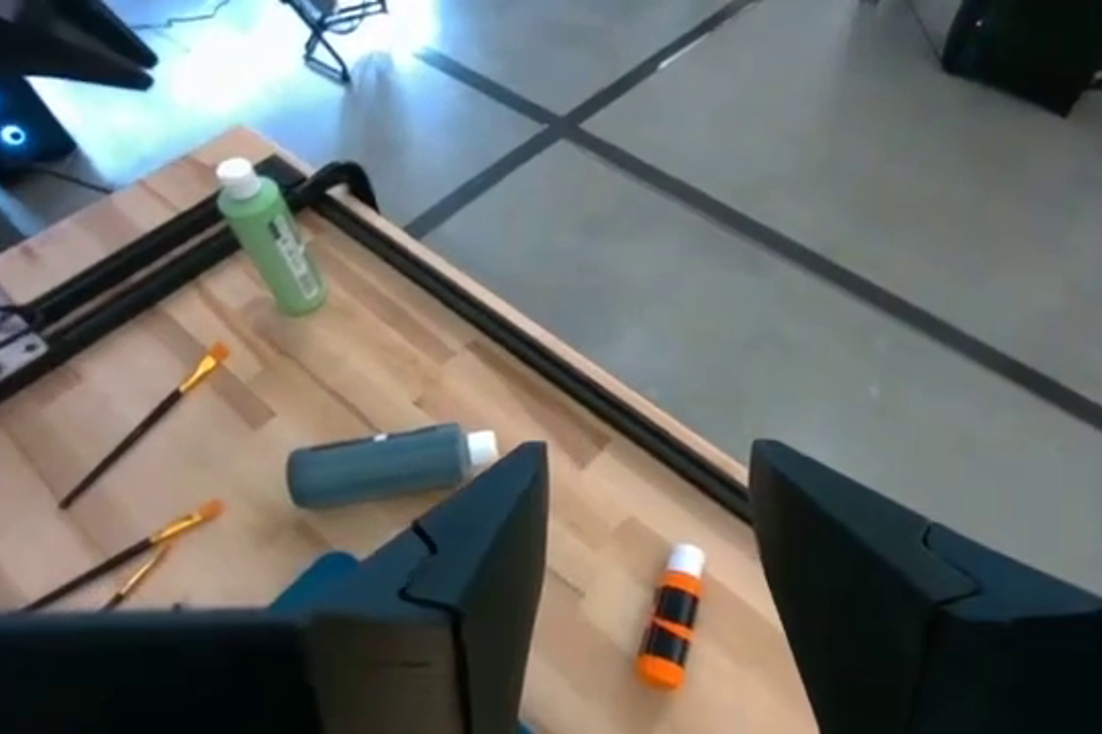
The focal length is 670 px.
(1) If this image had been mistakenly mirrored left-to-right, on which side of the small orange bottle at column 670, row 635 would the green bottle at column 252, row 204 appear, right or left?
Solution: right
(2) Turned a quarter turn clockwise, would the small orange bottle at column 670, row 635 sit above the green bottle at column 252, row 204 in the picture?
Solution: no
